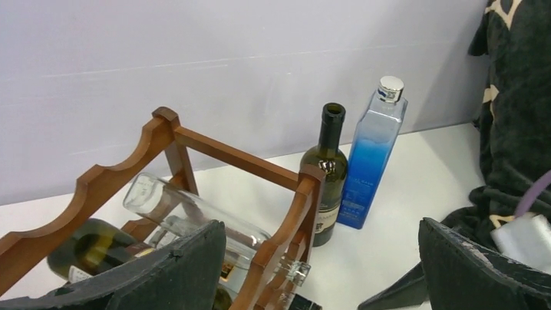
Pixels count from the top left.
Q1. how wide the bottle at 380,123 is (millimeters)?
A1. 58

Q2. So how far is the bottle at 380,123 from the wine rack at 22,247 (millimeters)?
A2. 412

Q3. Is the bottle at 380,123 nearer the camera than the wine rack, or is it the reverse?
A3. wine rack

